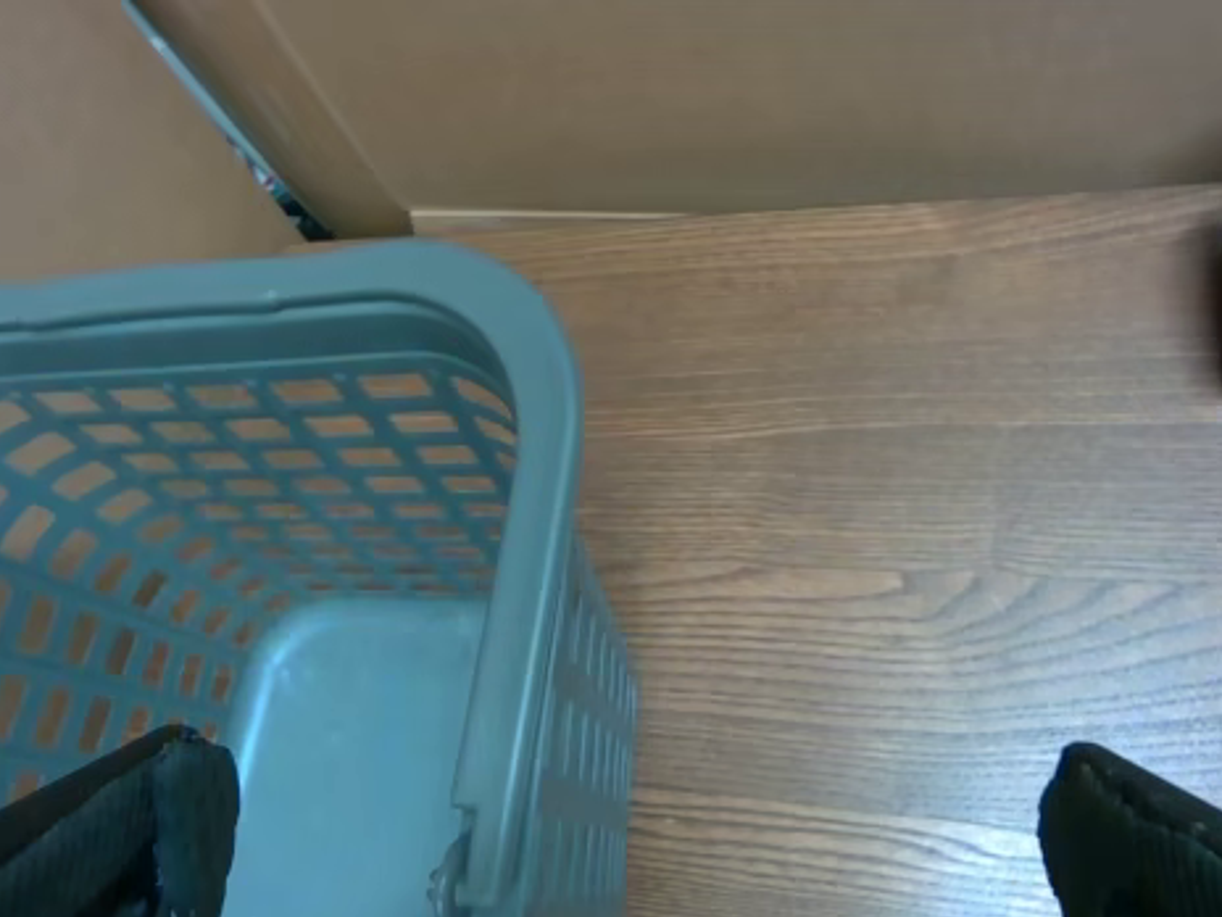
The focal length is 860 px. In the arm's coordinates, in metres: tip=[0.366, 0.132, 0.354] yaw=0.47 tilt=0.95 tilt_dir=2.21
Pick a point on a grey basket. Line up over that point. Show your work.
Grey basket: at (180, 496)
Going straight down, the gripper lands at: (794, 880)
Error right in the image ≈ -0.253 m
Error up in the image ≈ 0.152 m
Image right, in the arm's axes = (cos(yaw), sin(yaw)) = (cos(0.47), sin(0.47)) = (0.892, 0.453)
Image up, in the arm's axes = (-sin(yaw), cos(yaw)) = (-0.453, 0.892)
Move = error right × image right + error up × image up = -0.253 × (0.892, 0.453) + 0.152 × (-0.453, 0.892) = (-0.295, 0.021) m
Target = tip + move = (0.366, 0.132) + (-0.295, 0.021) = (0.071, 0.153) m
Length of the move = √((-0.295)² + 0.021²) = 0.296 m
Already lined up (within 0.02 m)? 0.296 ≥ 0.02, so no
